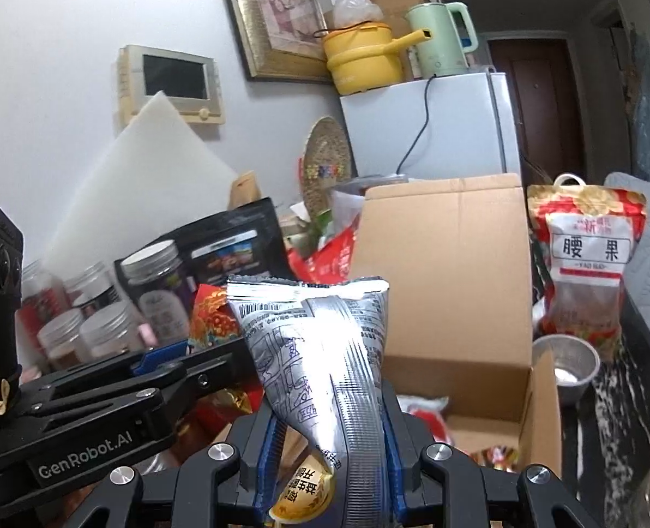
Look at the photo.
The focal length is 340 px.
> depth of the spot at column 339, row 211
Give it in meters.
Close to 0.608 meters.
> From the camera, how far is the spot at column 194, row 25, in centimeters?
Roughly 55.3 centimeters from the viewpoint.
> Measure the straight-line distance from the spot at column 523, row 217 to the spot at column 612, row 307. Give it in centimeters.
Straight line: 16.9 centimeters.
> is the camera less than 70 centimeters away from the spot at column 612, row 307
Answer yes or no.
yes
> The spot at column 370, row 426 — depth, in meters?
0.080 meters, roughly.
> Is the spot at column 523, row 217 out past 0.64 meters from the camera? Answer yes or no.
no
